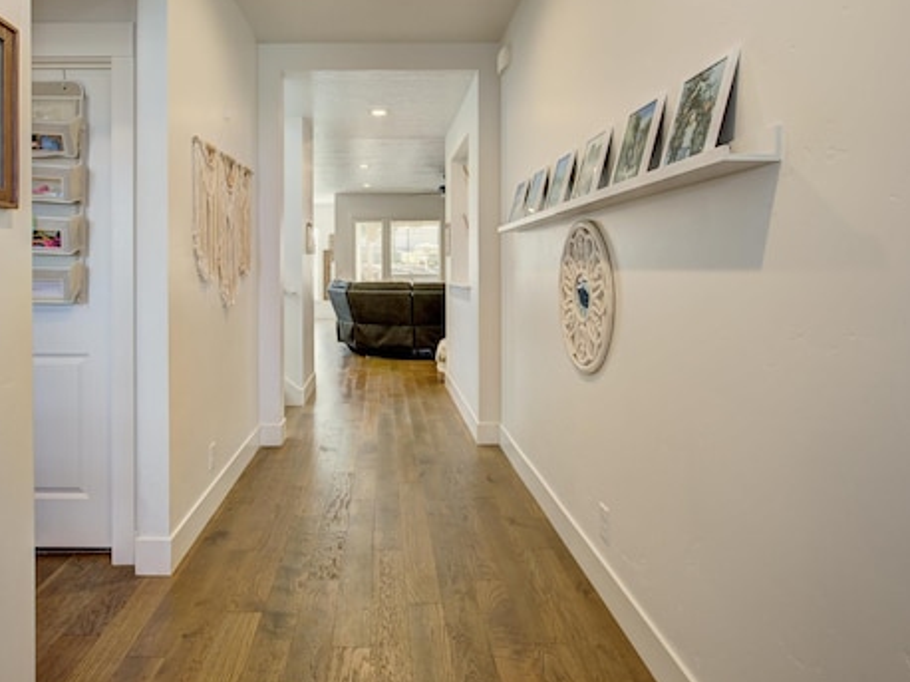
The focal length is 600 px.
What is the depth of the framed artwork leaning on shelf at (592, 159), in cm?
206.2
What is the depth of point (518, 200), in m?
3.184
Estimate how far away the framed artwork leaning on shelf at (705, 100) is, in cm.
137.8
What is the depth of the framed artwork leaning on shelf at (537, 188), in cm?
280.8
